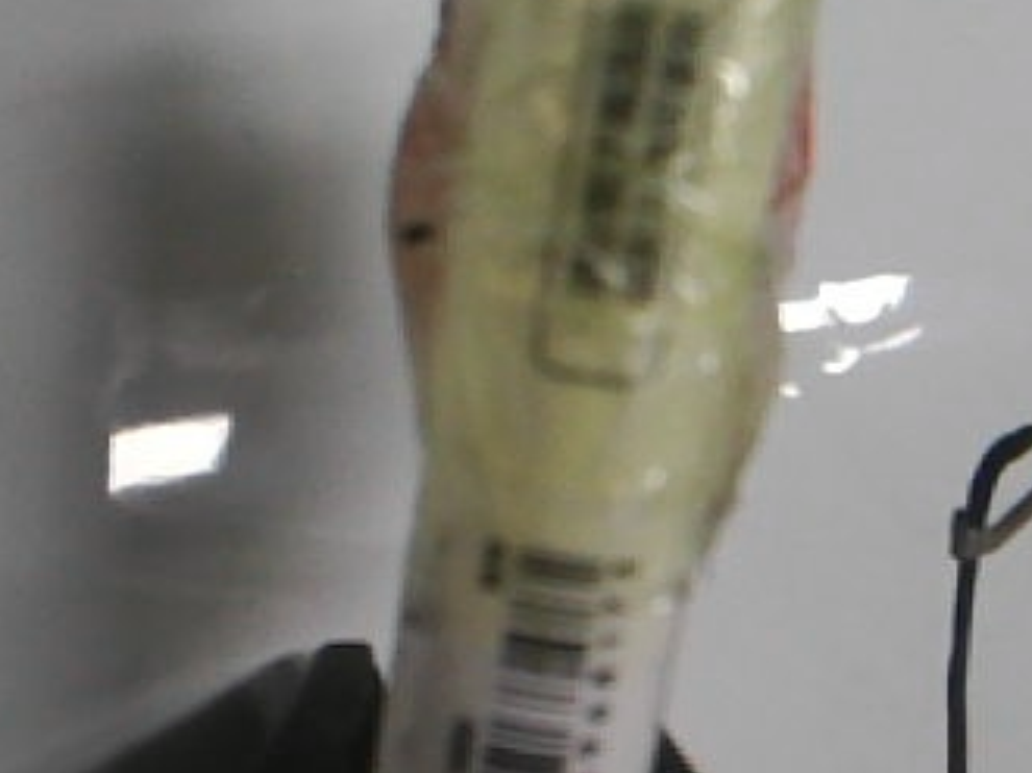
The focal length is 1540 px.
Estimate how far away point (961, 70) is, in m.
0.153
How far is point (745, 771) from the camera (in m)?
0.149
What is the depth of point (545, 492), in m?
0.076
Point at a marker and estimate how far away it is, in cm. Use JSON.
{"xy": [627, 255], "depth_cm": 7.4}
